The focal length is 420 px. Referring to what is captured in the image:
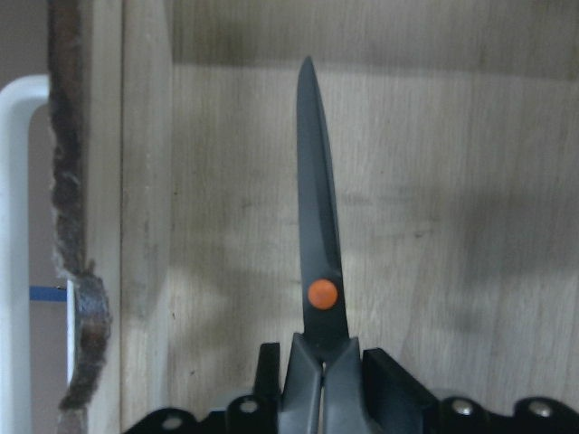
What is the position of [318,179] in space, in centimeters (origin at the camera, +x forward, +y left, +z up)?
(14.5, -0.9, 1.3)

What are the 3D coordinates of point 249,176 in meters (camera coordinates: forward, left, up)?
(0.192, 0.020, 0.018)

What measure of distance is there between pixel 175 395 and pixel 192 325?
35 mm

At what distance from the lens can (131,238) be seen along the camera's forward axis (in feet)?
0.499

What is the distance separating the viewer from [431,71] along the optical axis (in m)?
0.194

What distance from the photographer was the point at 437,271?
20.3 centimetres

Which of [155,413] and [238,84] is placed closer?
[155,413]

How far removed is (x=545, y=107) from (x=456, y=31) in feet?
0.185

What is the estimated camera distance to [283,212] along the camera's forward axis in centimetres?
19.4

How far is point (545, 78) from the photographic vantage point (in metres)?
0.198

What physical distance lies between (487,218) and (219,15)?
0.156 metres

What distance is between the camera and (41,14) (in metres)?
0.273

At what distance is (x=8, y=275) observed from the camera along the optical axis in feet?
0.500

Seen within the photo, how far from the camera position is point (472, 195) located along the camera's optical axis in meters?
0.201

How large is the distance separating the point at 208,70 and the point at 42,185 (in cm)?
17.1

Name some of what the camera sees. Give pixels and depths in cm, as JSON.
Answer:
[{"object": "pale plywood floor", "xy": [434, 181], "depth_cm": 19.8}, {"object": "blades", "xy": [317, 235], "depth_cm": 14.5}]

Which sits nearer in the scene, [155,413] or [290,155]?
[155,413]
